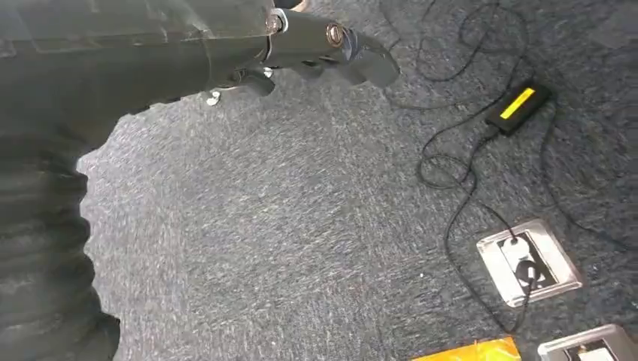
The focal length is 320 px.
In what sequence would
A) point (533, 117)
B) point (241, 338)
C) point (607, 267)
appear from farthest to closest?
point (241, 338)
point (533, 117)
point (607, 267)

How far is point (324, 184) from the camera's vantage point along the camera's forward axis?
2.393ft

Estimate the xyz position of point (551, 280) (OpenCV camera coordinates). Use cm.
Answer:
(33.9, 14.8, 47.5)

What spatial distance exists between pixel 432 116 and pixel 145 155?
0.955 metres

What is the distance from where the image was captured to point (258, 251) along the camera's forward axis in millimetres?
756

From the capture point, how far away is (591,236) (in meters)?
0.470

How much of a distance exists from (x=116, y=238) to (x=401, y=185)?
3.033 ft

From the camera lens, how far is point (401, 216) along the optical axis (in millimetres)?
621

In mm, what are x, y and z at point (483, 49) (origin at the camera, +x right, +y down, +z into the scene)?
(323, -270, 649)

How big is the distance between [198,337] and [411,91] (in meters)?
0.746

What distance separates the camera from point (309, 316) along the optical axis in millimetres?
643

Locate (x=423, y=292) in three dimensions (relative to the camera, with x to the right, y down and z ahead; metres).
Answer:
(0.171, 0.193, 0.558)

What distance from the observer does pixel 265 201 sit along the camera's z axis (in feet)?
2.608

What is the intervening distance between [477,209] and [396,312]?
23.0cm

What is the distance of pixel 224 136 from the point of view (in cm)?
95.1

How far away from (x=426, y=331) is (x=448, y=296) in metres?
0.069

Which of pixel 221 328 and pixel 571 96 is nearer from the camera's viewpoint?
pixel 571 96

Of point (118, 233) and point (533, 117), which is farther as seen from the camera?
point (118, 233)

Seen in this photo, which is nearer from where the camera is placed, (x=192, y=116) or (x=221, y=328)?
(x=221, y=328)

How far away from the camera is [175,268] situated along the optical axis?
2.835 feet

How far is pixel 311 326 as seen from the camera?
2.081 ft

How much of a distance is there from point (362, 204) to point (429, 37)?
15.96 inches

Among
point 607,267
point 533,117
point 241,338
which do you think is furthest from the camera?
point 241,338
